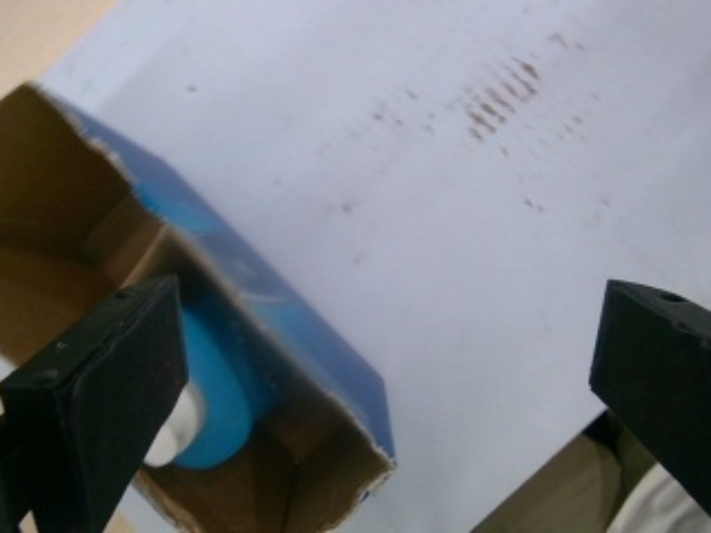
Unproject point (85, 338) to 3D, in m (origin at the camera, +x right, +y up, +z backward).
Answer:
(-0.041, -0.011, -0.071)

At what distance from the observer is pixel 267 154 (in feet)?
1.249

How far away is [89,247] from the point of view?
14.64 inches

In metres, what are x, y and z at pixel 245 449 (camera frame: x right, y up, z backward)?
(-0.073, -0.122, -0.317)

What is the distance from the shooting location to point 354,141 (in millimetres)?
381

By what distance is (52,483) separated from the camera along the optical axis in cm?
6.1

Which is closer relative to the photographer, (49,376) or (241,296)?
(49,376)

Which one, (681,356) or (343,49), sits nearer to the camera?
(681,356)

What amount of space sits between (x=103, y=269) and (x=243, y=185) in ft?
0.422

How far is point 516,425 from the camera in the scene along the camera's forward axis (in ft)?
1.269

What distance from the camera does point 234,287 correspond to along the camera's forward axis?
21.8 centimetres

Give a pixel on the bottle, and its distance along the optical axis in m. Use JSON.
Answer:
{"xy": [212, 389], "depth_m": 0.225}

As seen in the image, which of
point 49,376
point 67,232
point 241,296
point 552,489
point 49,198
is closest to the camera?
point 49,376

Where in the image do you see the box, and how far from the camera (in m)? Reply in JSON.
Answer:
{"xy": [12, 223], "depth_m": 0.289}

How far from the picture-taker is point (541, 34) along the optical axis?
1.256 ft

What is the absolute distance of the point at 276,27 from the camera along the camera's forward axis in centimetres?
37.9

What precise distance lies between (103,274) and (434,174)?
27.1cm

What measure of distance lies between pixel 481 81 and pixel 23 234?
347 millimetres

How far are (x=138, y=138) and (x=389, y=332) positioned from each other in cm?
25.3
